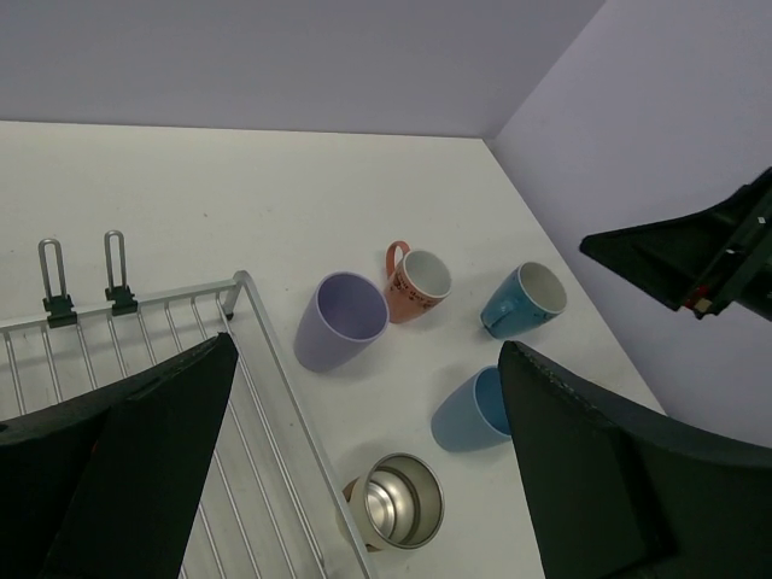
Would denying that the blue cup @ x=528, y=298 is to the left of the lavender cup @ x=346, y=313 be a mistake?
No
Would a gripper moving from the blue cup @ x=528, y=298 to the lavender cup @ x=346, y=313 need to go rightward in the frame?
No
